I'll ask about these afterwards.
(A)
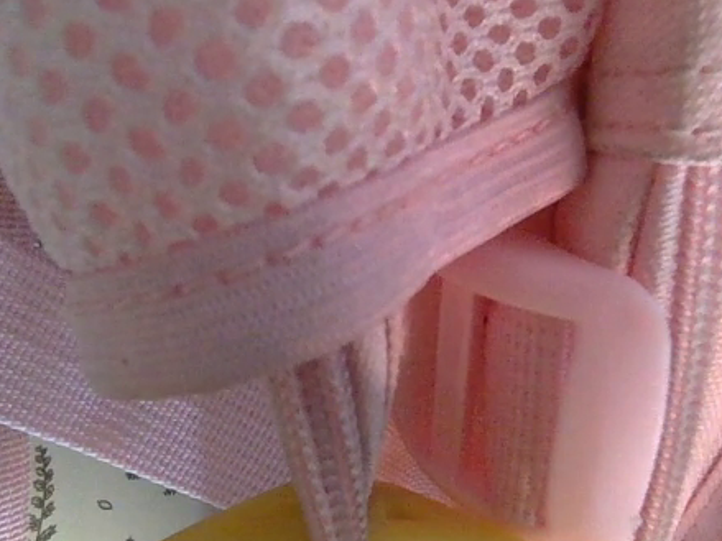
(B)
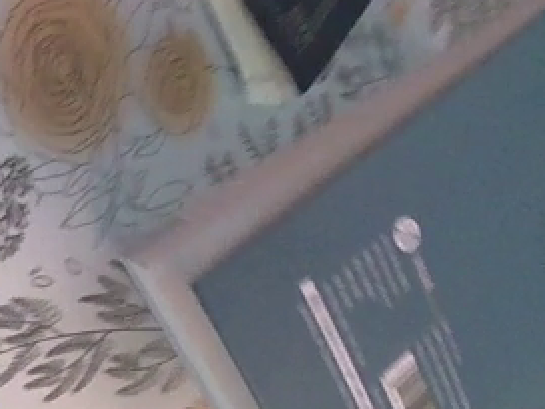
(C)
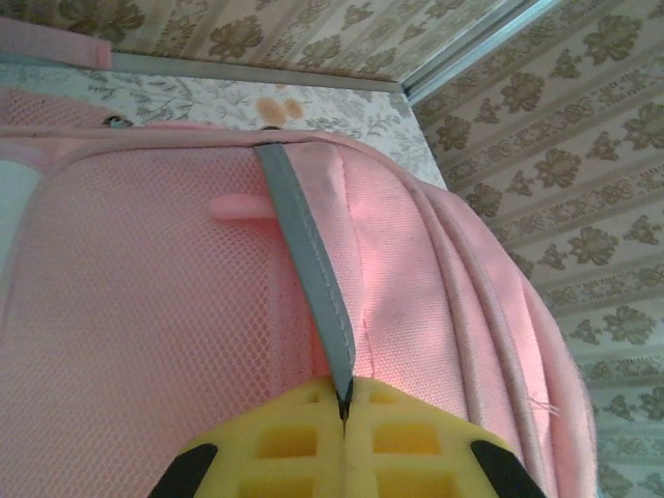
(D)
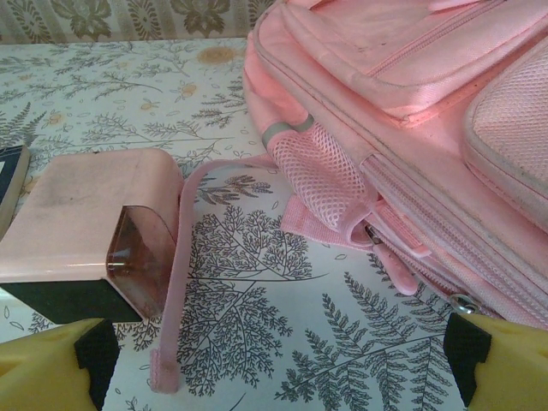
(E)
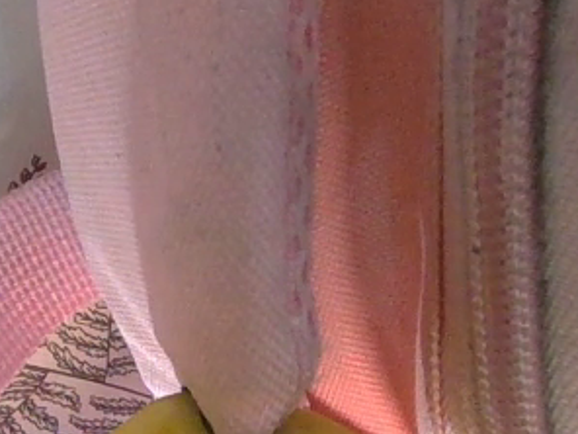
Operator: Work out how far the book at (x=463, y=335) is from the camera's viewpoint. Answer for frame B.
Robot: Approximately 17.9 cm.
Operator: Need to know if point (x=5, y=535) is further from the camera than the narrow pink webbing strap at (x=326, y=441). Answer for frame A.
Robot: yes
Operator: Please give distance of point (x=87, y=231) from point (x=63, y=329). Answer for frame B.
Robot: Looks like 2.5 cm.
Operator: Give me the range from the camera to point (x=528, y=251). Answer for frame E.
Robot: That's 8.1 cm.
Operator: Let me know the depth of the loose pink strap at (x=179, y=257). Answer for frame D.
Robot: 16.8 cm, roughly.
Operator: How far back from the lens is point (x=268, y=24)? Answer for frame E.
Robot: 7.5 cm from the camera.
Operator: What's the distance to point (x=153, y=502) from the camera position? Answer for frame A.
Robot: Approximately 12.7 cm.
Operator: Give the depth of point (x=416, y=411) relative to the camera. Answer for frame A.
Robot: Around 9.0 cm.
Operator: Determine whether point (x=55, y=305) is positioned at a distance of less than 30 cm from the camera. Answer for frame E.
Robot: yes
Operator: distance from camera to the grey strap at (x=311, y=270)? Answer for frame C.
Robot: It's 9.5 cm away.
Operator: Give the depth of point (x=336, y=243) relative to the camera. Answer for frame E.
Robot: About 9.3 cm from the camera.
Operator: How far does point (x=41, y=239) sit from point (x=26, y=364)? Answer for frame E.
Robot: Approximately 2.8 cm.
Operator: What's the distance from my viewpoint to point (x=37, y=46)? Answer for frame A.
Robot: It's 5.0 cm away.
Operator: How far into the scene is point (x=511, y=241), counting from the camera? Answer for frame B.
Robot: Depth: 18.9 cm.
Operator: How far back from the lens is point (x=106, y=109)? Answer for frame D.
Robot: It's about 29.4 cm away.
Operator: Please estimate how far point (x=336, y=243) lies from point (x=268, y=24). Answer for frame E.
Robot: approx 2.9 cm
